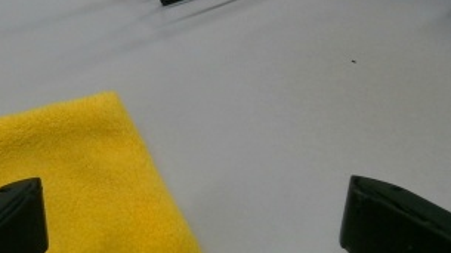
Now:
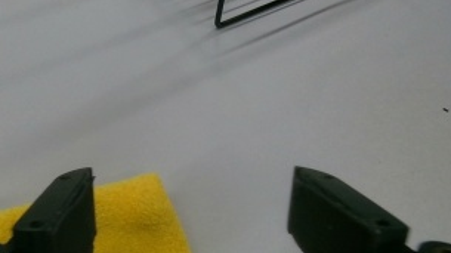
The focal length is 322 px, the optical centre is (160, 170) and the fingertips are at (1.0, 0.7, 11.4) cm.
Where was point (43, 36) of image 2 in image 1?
[1, 9]
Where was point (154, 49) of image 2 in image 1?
[107, 20]
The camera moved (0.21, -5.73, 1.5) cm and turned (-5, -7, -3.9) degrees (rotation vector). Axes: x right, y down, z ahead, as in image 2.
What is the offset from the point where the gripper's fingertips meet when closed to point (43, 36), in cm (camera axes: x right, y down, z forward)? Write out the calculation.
Same point in image 1: (1, 9)
Lens distortion: small
Without the rotation = (1, 9) rotated by (5, 7, 3.9) degrees = (53, -28)
Shift in y = -28 - 36 = -64 px
Pixels from centre = -28 - 170 = -198 px
Depth = (focal length × move down - pixels from centre × move ahead) / shift = (322 × (-5.73) - (-198) × 1.5) / (-64) = (-1845.06 - (-297)) / (-64) = -1548.06 / (-64) = 24.2 cm
Right of the camera = (x - centre x) × depth / focal length = (43 - 160) × 24.2 / 322 = -8.8 cm
Down from the camera = (y - centre y) × depth / focal length = (36 - 170) × 24.2 / 322 = -10.1 cm
From the fingertips = (right, down, depth) - fingertips = (-8.8, -10.1, 24.2) - (1.0, 0.7, 11.4) = (-9.8, -10.8, 12.8) cm
Would the fingertips close on that exact spot? no
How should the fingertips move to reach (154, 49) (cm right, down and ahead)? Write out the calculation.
Same point in image 1: (107, 20)
Lens distortion: small
Without the rotation = (107, 20) rotated by (5, 7, 3.9) degrees = (157, -16)
Shift in y = -16 - 49 = -65 px
Pixels from centre = -16 - 170 = -186 px
Depth = (focal length × move down - pixels from centre × move ahead) / shift = (322 × (-5.73) - (-186) × 1.5) / (-65) = (-1845.06 - (-279)) / (-65) = -1566.06 / (-65) = 24.1 cm
Right of the camera = (x - centre x) × depth / focal length = (154 - 160) × 24.1 / 322 = -0.4 cm
Down from the camera = (y - centre y) × depth / focal length = (49 - 170) × 24.1 / 322 = -9.1 cm
From the fingertips = (right, down, depth) - fingertips = (-0.4, -9.1, 24.1) - (1.0, 0.7, 11.4) = (-1.4, -9.8, 12.7) cm
Would the fingertips close on that exact spot? no
